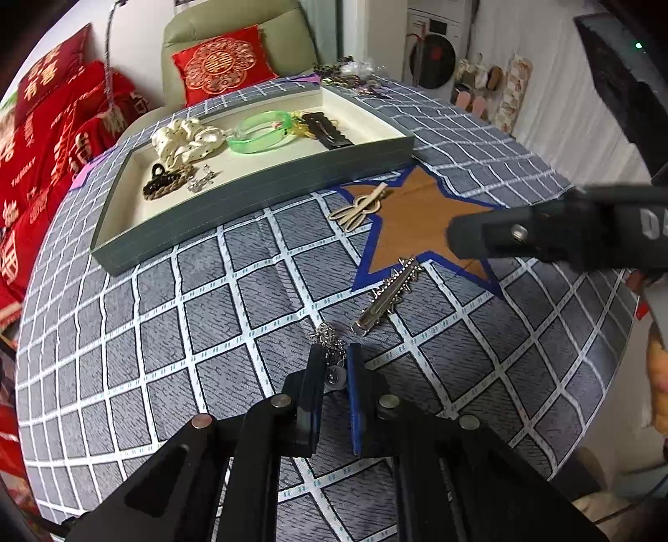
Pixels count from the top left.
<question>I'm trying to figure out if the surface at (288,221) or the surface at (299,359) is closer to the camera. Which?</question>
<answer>the surface at (299,359)</answer>
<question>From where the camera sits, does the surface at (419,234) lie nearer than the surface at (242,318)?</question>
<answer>nope</answer>
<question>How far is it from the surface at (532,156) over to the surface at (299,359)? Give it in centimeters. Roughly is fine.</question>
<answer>42 cm</answer>
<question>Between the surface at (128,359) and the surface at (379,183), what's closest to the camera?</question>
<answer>the surface at (128,359)</answer>
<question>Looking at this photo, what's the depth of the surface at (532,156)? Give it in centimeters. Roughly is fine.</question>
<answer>27 cm</answer>
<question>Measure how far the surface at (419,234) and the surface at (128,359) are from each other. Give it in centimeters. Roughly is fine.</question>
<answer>22 cm</answer>
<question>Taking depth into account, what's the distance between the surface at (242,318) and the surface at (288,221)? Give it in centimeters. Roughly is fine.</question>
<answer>8 cm</answer>
